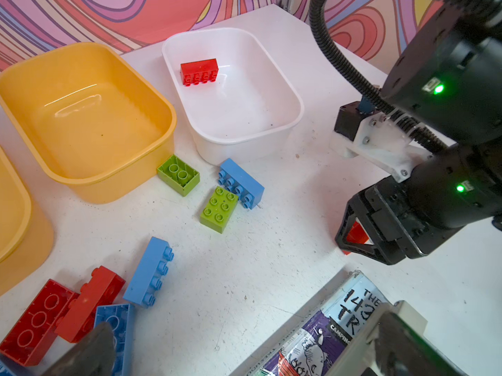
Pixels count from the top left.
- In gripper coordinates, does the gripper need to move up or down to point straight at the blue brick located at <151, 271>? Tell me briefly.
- Move the gripper down.
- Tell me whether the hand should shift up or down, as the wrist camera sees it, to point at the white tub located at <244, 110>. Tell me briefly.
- The answer is up.
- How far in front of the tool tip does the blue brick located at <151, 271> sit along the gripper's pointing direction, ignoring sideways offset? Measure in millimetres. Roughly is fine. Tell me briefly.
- Roughly 125 millimeters.
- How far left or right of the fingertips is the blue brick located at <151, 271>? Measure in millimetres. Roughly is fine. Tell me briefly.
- Maybe 75 millimeters to the left.
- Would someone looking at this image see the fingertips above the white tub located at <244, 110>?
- No.
